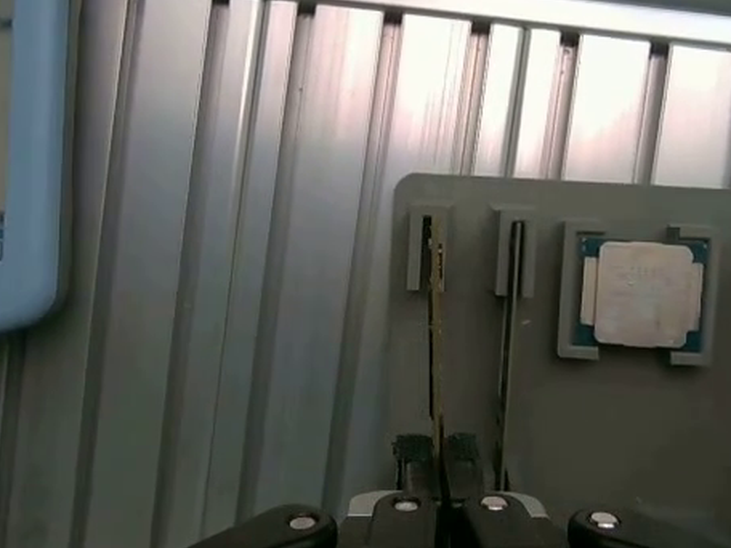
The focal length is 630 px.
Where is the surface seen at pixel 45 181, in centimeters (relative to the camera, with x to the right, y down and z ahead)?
(-13.3, -3.9, 26.9)

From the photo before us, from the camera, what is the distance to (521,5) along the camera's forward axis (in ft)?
0.897

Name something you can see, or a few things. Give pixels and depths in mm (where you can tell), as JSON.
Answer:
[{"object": "silver processor chip", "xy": [640, 295], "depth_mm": 254}, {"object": "grey holder tray", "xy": [630, 447], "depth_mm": 271}, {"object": "ribbed metal table", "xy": [244, 257], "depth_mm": 295}, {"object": "ram", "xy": [436, 337]}]

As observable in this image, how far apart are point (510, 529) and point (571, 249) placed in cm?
18.0

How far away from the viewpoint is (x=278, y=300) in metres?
0.294

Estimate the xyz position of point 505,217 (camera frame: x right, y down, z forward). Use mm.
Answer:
(57, -23, 253)

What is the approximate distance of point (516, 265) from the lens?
0.248 meters

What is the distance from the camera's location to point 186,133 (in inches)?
11.60

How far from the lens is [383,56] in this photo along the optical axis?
28.6 cm

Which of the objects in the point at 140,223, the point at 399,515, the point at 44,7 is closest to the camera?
the point at 399,515

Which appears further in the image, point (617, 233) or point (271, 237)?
point (271, 237)

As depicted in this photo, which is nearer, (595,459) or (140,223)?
(595,459)

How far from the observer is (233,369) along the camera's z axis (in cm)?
29.9

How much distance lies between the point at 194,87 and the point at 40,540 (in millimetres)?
229

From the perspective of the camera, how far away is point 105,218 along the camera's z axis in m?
0.301

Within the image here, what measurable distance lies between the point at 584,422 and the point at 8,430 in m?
0.270

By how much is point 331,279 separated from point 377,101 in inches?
3.30

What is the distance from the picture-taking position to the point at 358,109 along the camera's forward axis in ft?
0.935
